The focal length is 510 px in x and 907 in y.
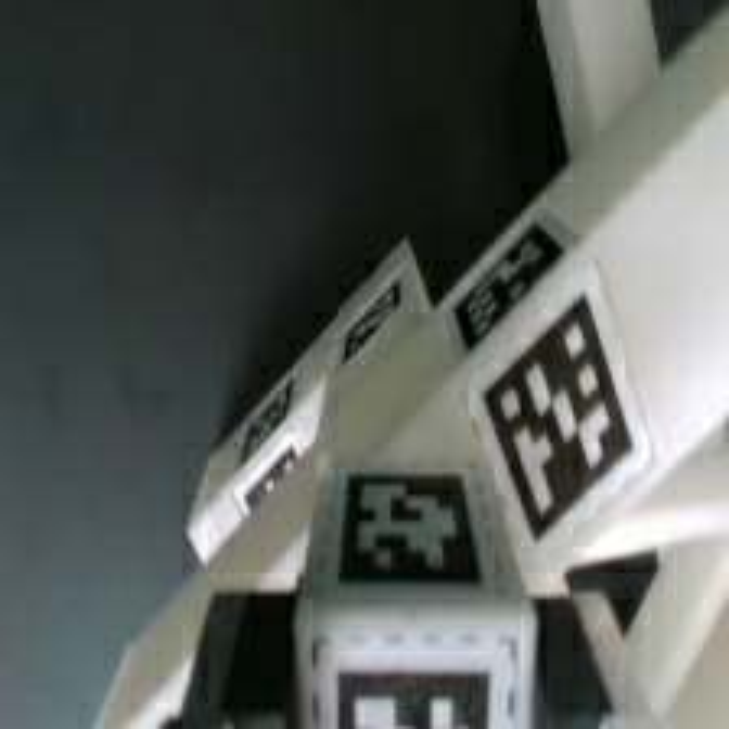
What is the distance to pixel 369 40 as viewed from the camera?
0.584 ft

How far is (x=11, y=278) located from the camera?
19.4 cm

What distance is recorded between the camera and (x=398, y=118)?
0.597ft

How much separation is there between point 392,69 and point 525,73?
46mm

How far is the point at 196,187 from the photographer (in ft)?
0.61

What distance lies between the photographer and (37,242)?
0.630ft

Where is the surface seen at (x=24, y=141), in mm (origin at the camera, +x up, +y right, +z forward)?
(44, -125, 186)

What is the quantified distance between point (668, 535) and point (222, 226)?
0.15m

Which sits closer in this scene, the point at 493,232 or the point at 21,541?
the point at 493,232

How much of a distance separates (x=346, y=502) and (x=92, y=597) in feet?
0.60

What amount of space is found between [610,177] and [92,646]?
223 millimetres

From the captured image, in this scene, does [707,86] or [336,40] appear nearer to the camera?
[707,86]

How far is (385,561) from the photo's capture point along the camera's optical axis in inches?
2.78

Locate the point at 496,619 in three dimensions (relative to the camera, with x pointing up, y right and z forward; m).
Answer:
(-0.018, 0.016, 0.065)

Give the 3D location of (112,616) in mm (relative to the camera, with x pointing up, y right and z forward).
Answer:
(-61, -108, 217)

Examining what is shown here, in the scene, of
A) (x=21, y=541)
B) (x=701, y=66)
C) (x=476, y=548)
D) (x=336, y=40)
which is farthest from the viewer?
(x=21, y=541)

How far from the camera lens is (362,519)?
77 millimetres

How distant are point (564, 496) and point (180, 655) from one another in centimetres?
8.4

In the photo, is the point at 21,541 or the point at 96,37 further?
the point at 21,541

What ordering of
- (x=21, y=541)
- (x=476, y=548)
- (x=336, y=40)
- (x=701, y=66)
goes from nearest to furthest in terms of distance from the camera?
(x=476, y=548)
(x=701, y=66)
(x=336, y=40)
(x=21, y=541)

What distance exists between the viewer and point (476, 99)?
180mm

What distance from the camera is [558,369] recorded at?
0.09 metres
